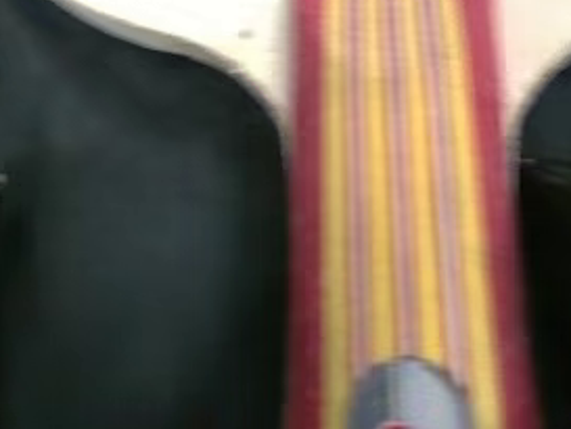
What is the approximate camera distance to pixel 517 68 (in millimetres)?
99

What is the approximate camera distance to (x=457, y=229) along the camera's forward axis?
0.296ft

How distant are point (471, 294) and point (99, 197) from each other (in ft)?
0.16

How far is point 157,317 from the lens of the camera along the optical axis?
0.10 meters

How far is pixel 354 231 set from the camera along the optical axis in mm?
89

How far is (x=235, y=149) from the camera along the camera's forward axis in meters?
0.10

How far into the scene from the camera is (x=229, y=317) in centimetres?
10.0

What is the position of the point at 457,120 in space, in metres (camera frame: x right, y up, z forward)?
(0.018, 0.010, 0.093)

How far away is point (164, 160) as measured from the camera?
4.20 inches

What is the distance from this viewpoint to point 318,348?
0.283 ft

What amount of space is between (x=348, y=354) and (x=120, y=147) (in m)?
0.04

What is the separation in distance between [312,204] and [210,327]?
2.1 centimetres

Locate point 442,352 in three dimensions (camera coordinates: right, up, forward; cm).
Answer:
(1.5, -1.3, 8.5)

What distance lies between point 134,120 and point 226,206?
0.056 ft

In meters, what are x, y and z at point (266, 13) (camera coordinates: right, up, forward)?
(-0.002, 0.025, 0.102)

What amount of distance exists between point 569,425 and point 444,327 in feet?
0.06

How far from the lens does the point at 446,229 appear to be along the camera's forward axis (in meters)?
0.09

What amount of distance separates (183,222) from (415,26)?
3.7 centimetres
